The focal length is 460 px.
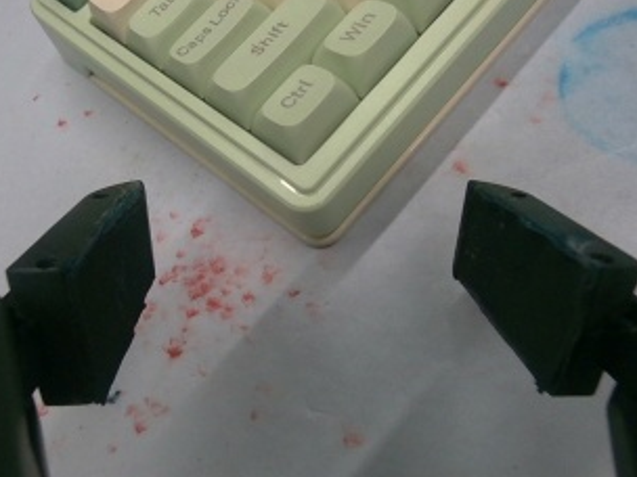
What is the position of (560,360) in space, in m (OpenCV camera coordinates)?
(0.043, 0.022, 0.084)

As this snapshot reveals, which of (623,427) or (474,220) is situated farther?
(474,220)

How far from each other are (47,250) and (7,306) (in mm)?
11

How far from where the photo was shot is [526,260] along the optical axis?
3.64 inches

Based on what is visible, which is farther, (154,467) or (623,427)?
(154,467)

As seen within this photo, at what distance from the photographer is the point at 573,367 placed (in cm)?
8.4

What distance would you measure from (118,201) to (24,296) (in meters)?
0.030

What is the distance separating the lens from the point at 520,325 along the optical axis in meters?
0.095

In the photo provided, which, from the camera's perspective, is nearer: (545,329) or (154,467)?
(545,329)

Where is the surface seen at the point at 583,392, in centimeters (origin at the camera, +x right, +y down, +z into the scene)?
(4.8, 2.8, 8.6)

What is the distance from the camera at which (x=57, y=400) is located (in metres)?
0.076

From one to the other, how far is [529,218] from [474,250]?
0.062 feet

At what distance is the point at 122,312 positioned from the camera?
0.295ft

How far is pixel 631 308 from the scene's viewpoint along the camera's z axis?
0.081 metres

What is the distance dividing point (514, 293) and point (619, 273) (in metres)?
0.022

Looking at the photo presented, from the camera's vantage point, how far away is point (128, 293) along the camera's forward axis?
9.4cm

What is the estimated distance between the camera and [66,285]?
0.229 feet

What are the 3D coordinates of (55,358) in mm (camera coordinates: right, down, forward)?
(-45, 21, 74)

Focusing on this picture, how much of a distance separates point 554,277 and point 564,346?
0.040ft

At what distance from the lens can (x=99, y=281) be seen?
8.0 cm
